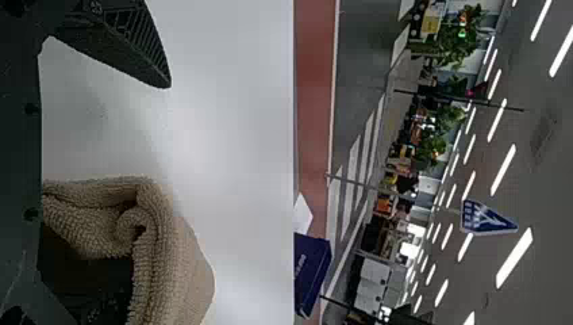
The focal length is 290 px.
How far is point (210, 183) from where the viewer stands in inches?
12.47

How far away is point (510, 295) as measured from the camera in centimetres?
405.9

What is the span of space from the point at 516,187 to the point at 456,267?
6.867 ft

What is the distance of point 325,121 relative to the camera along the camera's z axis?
130.27 inches

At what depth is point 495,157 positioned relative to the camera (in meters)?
6.634

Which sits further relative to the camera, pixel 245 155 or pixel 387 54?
pixel 387 54

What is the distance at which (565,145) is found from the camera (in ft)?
12.625

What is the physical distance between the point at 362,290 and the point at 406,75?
5.862 m

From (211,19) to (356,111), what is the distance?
4350mm

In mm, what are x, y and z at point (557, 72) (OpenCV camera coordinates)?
(4400, -1441, 4715)

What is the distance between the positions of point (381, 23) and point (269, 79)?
484.4 centimetres

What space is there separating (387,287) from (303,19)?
25.191 feet

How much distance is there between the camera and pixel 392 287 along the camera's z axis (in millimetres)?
7897

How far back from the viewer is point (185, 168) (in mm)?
277

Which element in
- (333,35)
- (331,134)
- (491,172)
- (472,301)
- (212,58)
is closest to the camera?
(212,58)

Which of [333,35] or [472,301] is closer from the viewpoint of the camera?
[333,35]

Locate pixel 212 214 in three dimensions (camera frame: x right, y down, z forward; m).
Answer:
(-0.085, 0.061, 0.337)

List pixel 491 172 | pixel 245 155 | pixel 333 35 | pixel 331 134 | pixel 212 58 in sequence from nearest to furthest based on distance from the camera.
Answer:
pixel 212 58 < pixel 245 155 < pixel 333 35 < pixel 331 134 < pixel 491 172

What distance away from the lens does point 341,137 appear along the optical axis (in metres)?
4.002

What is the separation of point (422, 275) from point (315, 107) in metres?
7.042

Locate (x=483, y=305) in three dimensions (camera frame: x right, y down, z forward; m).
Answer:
(3.120, 2.289, 4.600)

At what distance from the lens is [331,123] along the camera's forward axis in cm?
350.2

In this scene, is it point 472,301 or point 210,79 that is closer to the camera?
point 210,79
